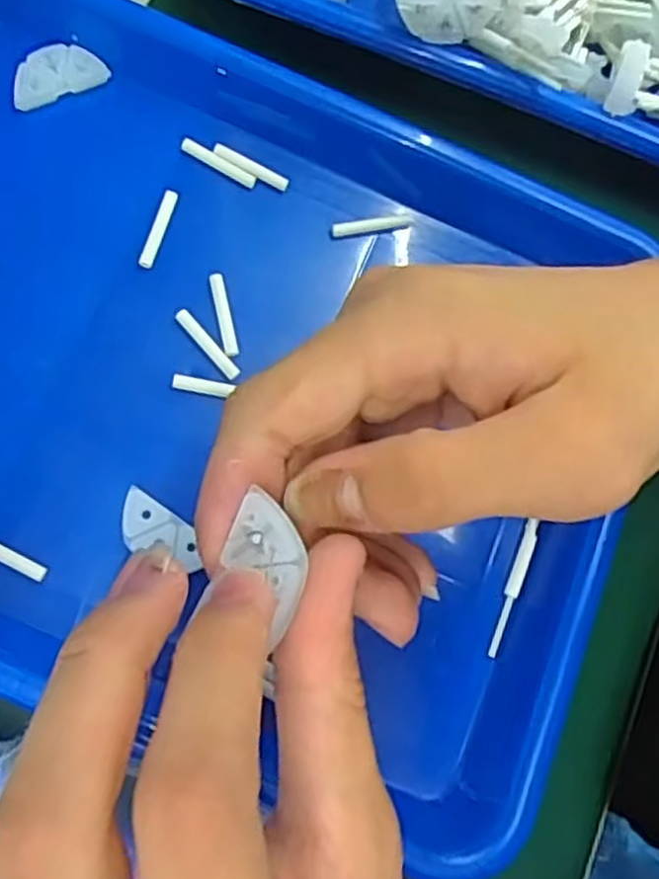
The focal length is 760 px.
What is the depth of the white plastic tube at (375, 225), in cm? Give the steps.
Edge pixels: (329, 233), (411, 220)
True size ≈ 3.5 cm
Apparent size = √((411 - 329)² + (233 - 220)²) = 83 px
Depth = focal length · true size / apparent size = 760 · 3.5 / 83 = 32.0 cm
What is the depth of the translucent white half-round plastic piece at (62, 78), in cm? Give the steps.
Edge pixels: (12, 104), (110, 69)
True size ≈ 4.2 cm
Apparent size = √((110 - 12)² + (104 - 69)²) = 104 px
Depth = focal length · true size / apparent size = 760 · 4.2 / 104 = 30.7 cm
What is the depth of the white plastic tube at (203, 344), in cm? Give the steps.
Edge pixels: (177, 311), (236, 377)
True size ≈ 3.4 cm
Apparent size = √((236 - 177)² + (377 - 311)²) = 89 px
Depth = focal length · true size / apparent size = 760 · 3.4 / 89 = 29.0 cm
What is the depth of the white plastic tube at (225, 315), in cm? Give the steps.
Edge pixels: (215, 273), (232, 358)
True size ≈ 3.4 cm
Apparent size = √((232 - 215)² + (358 - 273)²) = 87 px
Depth = focal length · true size / apparent size = 760 · 3.4 / 87 = 29.7 cm
